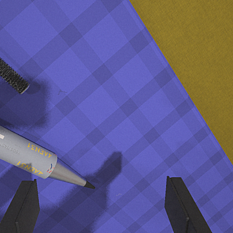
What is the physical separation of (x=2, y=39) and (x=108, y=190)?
115mm

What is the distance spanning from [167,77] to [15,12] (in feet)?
0.30

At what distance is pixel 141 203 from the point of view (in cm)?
18.6

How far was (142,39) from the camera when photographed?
0.14m

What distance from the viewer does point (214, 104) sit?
3.585 feet

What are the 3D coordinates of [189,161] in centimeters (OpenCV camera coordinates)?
(5.4, 3.3, 18.6)

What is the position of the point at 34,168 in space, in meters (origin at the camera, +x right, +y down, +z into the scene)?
(-0.044, 0.028, 0.132)

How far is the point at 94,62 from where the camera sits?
0.451 feet

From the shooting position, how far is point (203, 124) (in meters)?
0.18

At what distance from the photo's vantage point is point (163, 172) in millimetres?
182

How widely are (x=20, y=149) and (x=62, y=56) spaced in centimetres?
5.3

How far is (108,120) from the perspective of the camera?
0.501 feet

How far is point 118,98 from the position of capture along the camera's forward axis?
15.0 centimetres

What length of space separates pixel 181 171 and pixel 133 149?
0.05 metres

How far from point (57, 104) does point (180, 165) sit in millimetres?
101

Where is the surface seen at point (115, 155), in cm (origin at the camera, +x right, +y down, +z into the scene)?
(-0.1, 2.6, 16.4)

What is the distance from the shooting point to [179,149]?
179mm
